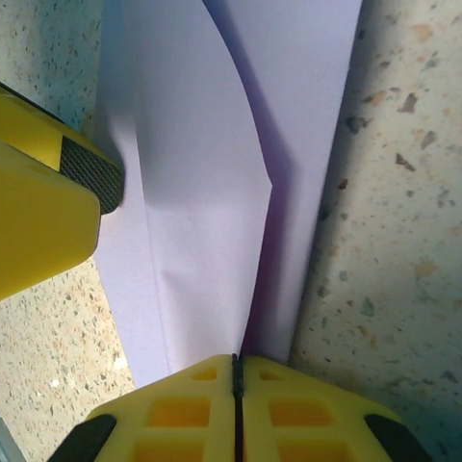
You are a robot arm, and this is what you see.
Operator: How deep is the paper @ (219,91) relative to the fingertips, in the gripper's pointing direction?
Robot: 2.1 centimetres
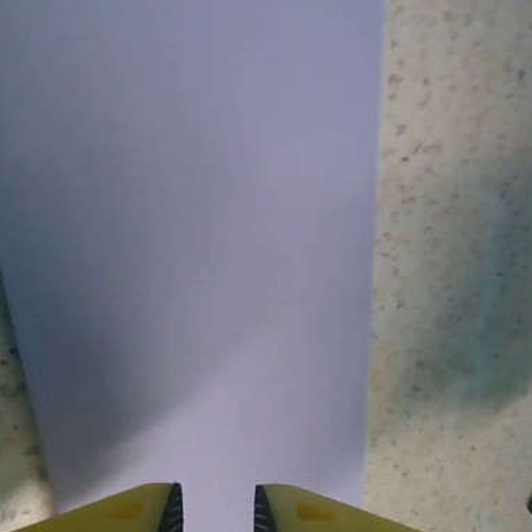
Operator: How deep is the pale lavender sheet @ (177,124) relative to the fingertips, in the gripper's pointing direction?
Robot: 3.6 centimetres
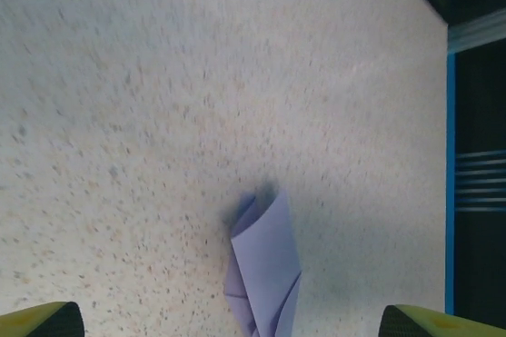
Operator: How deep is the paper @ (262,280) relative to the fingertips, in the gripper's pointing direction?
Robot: 18.7 centimetres
